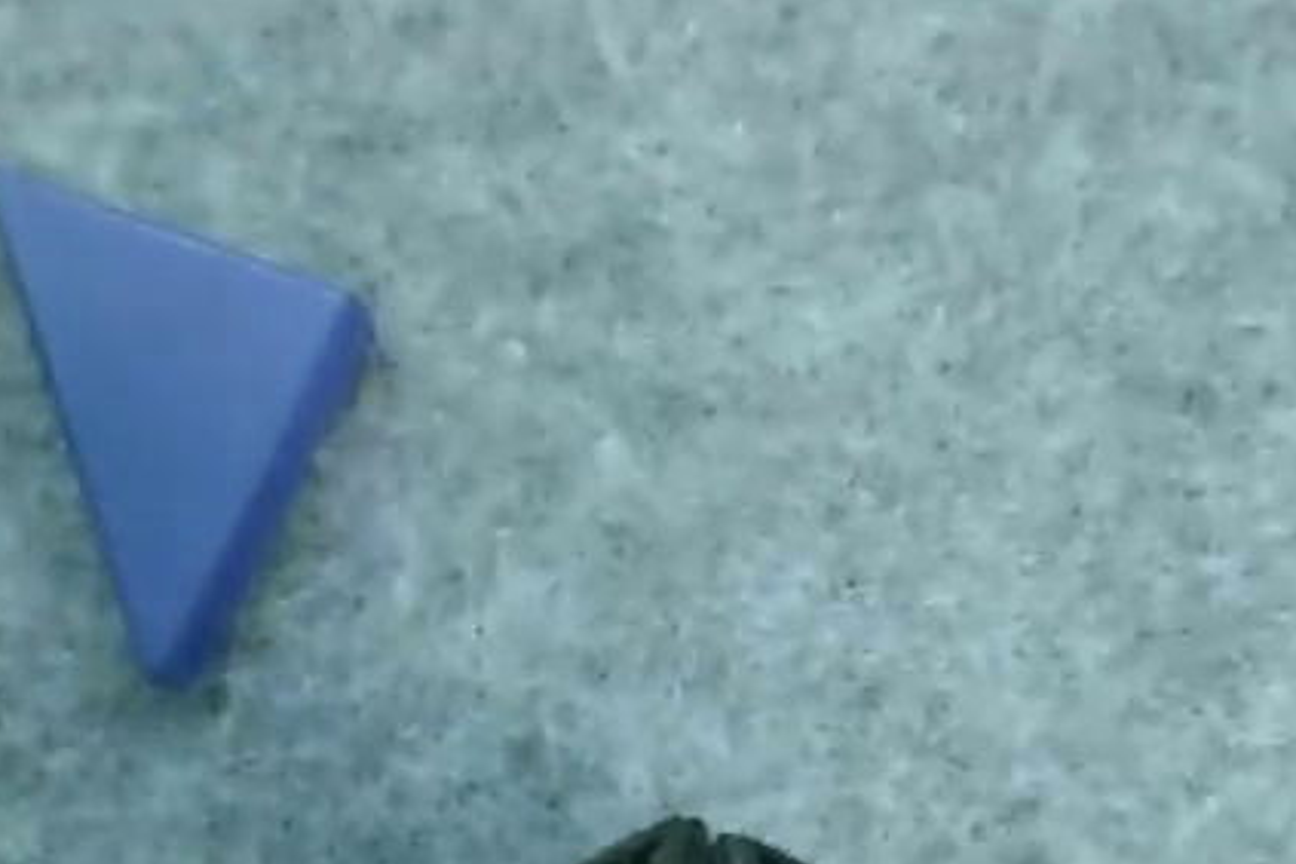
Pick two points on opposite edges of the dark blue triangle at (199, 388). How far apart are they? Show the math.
Actual size ≈ 3.4 cm
Endpoints: (65, 433), (373, 332)
Apparent size = sqrt((373 - 65)^2 + (433 - 332)^2) = 324 px
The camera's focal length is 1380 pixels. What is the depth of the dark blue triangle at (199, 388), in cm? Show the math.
Distance = focal length * actual size / apparent size = 1380 * 3.4 / 324 = 14.5 cm
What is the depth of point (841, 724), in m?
0.15
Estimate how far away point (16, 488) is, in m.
0.16
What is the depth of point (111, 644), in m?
0.15
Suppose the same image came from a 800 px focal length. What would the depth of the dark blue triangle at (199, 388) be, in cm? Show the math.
Distance = focal length * actual size / apparent size = 800 * 3.4 / 324 = 8.4 cm
